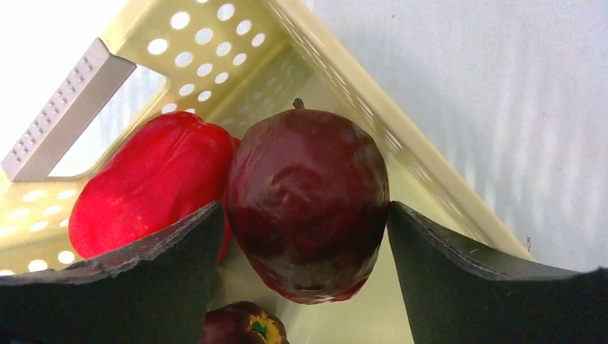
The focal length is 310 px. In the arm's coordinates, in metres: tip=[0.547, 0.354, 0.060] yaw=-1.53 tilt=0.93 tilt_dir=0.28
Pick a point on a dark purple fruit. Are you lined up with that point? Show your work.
Dark purple fruit: at (308, 179)
Going straight down, the gripper lands at: (305, 208)
Error right in the image ~ 0.014 m
Error up in the image ~ 0.014 m
Image right, in the arm's axes = (cos(yaw), sin(yaw)) = (cos(-1.53), sin(-1.53)) = (0.041, -0.999)
Image up, in the arm's axes = (-sin(yaw), cos(yaw)) = (0.999, 0.041)
Move = error right * image right + error up * image up = 0.014 * (0.041, -0.999) + 0.014 * (0.999, 0.041) = (0.015, -0.013) m
New position = tip + move = (0.547, 0.354) + (0.015, -0.013) = (0.562, 0.341) m
Distance to move = sqrt(0.015**2 + (-0.013)**2) = 0.01985 m
Lined up (within 0.02 m)? 0.01985 < 0.02, so yes
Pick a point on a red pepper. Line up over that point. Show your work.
Red pepper: at (143, 186)
Going straight down, the gripper lands at: (305, 208)
Error right in the image ~ -0.070 m
Error up in the image ~ 0.011 m
Image right, in the arm's axes = (cos(yaw), sin(yaw)) = (cos(-1.53), sin(-1.53)) = (0.041, -0.999)
Image up, in the arm's axes = (-sin(yaw), cos(yaw)) = (0.999, 0.041)
Move = error right * image right + error up * image up = -0.070 * (0.041, -0.999) + 0.011 * (0.999, 0.041) = (0.008, 0.070) m
New position = tip + move = (0.547, 0.354) + (0.008, 0.070) = (0.555, 0.424) m
Distance to move = sqrt(0.008**2 + 0.070**2) = 0.070 m
Lined up before the move (within 0.02 m)? 0.070 >= 0.02, so no
